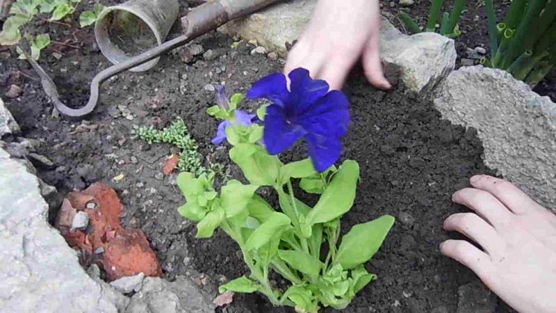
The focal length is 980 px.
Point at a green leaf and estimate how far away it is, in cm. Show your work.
Pixel: (337, 195)
Edge pixels: (313, 224), (358, 164)
Apparent span = sqrt((358 - 313)^2 + (224 - 164)^2) = 75 px
Actual span ≈ 6.1 cm
Depth = focal length * actual span / apparent span = 980 * 6.1 / 75 = 79.7 cm
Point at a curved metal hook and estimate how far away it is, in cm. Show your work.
Pixel: (101, 76)
Edge pixels: (48, 97), (192, 37)
Apparent span = sqrt((192 - 48)^2 + (97 - 37)^2) = 156 px
Actual span ≈ 15.7 cm
Depth = focal length * actual span / apparent span = 980 * 15.7 / 156 = 98.6 cm
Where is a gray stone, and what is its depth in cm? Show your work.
Pixel: (128, 283)
Edge pixels: (110, 285), (142, 280)
Apparent span = sqrt((142 - 110)^2 + (285 - 280)^2) = 32 px
Actual span ≈ 2.7 cm
Depth = focal length * actual span / apparent span = 980 * 2.7 / 32 = 82.7 cm
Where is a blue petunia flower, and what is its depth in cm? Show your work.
Pixel: (304, 115)
Edge pixels: (260, 79), (341, 149)
Apparent span = sqrt((341 - 260)^2 + (149 - 79)^2) = 107 px
Actual span ≈ 7.9 cm
Depth = focal length * actual span / apparent span = 980 * 7.9 / 107 = 72.4 cm
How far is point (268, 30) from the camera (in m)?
1.056
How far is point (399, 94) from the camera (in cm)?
97.8
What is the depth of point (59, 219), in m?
0.861
